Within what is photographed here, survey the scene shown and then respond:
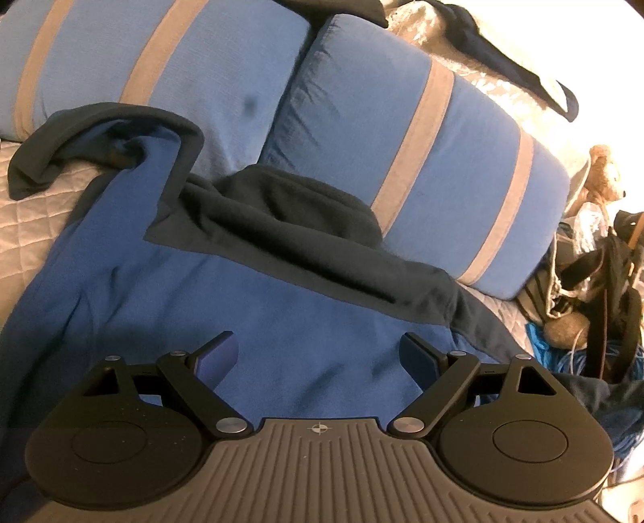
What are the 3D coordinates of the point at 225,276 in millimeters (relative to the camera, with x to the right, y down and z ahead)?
(-83, 7, 255)

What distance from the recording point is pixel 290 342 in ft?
0.802

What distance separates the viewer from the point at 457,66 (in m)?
0.406

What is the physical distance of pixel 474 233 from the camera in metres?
0.433

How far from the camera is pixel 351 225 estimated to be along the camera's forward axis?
0.332 m

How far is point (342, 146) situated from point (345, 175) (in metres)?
0.039

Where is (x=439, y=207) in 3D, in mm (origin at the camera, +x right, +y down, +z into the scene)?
(175, -89, 407)

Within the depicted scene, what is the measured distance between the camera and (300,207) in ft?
1.050

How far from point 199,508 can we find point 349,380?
0.217 metres

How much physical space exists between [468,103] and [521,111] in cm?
21.8

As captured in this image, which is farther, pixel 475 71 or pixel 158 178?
pixel 475 71

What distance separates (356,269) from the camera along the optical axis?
0.319m

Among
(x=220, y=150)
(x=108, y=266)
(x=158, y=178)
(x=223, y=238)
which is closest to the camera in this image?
(x=108, y=266)

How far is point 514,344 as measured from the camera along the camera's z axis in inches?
15.23

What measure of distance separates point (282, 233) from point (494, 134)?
1.196 ft

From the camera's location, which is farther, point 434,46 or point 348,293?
point 434,46

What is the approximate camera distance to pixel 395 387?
0.255 meters

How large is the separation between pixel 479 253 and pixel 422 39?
0.389 meters

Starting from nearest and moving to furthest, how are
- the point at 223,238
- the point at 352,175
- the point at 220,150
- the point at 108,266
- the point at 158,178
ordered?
the point at 108,266 < the point at 158,178 < the point at 223,238 < the point at 220,150 < the point at 352,175

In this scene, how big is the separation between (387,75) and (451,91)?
10.3 centimetres

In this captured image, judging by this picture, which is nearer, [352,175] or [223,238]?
[223,238]

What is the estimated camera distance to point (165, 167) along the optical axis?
23.5 centimetres

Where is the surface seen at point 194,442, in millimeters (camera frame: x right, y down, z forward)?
(-28, 38, 54)
